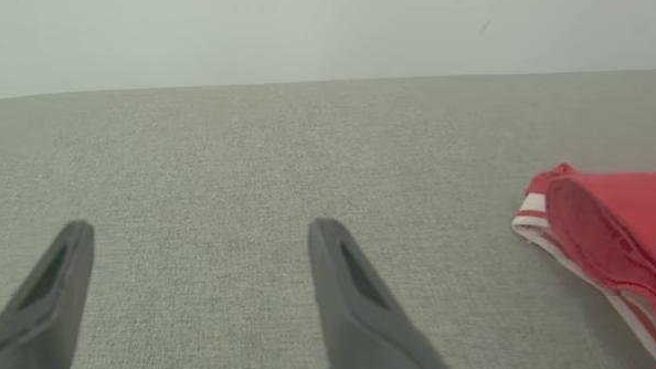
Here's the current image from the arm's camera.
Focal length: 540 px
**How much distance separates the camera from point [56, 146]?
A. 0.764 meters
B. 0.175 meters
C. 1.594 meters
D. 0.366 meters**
D.

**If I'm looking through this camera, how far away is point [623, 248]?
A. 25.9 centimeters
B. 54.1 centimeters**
A.

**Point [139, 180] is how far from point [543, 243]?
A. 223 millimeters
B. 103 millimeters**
A.

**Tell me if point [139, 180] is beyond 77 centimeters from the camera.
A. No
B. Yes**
A.

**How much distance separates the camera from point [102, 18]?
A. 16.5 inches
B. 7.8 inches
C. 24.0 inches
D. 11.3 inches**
C.

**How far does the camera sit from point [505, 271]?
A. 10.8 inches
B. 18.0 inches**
A.

